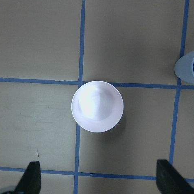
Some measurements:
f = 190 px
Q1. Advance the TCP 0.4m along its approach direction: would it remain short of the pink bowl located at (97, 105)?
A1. No

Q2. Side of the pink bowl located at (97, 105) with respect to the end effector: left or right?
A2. right

